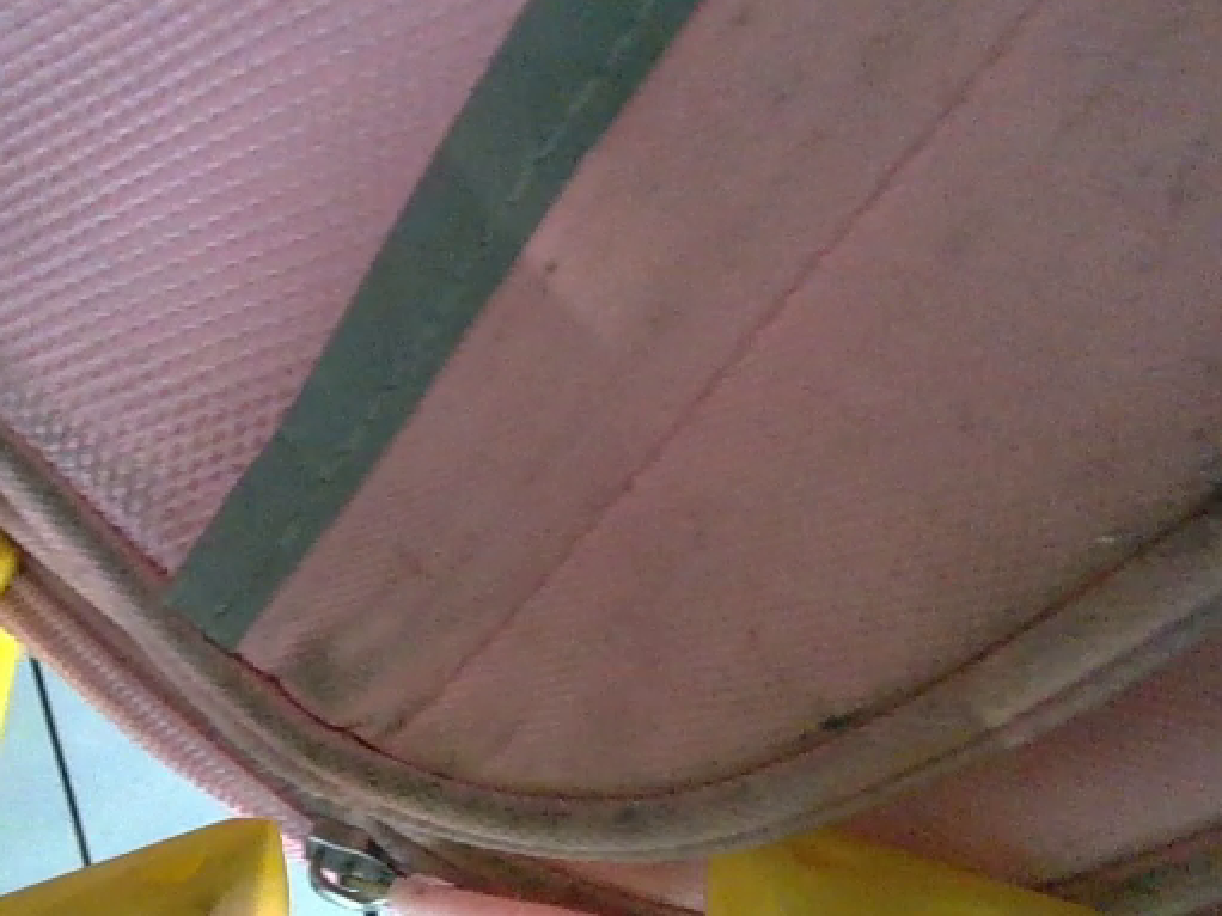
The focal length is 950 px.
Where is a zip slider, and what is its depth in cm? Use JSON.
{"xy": [355, 874], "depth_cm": 10.8}
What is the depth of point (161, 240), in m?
0.096
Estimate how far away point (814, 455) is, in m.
0.078
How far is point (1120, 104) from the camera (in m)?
0.062
